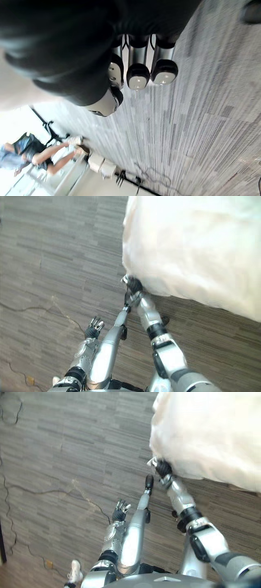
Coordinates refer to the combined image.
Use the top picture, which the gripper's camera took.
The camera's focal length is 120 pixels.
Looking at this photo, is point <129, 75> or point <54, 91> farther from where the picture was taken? point <129, 75>
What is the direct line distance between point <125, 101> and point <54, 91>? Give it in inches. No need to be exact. 31 in
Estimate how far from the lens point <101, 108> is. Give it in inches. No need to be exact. 4 in
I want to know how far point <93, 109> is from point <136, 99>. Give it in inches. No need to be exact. 28 in
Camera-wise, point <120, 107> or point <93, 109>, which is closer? point <93, 109>
